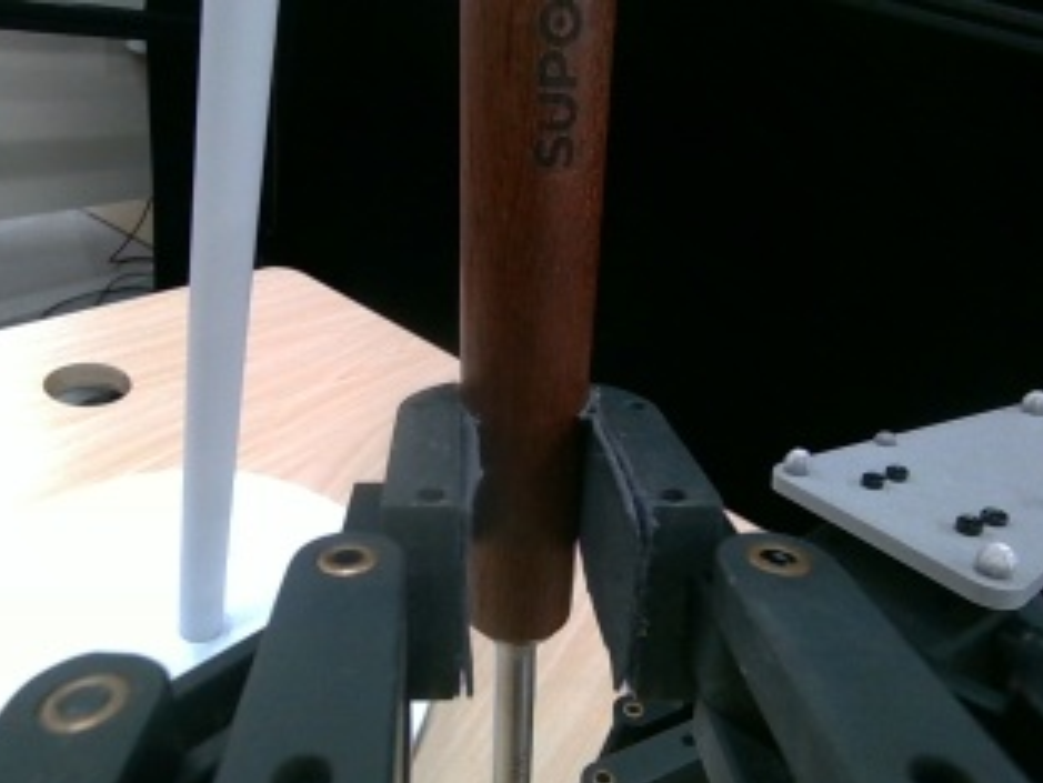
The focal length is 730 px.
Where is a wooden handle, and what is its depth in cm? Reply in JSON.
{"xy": [534, 51], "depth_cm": 7.9}
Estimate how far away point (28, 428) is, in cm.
40.7
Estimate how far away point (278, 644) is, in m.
0.06
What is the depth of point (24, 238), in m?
2.00
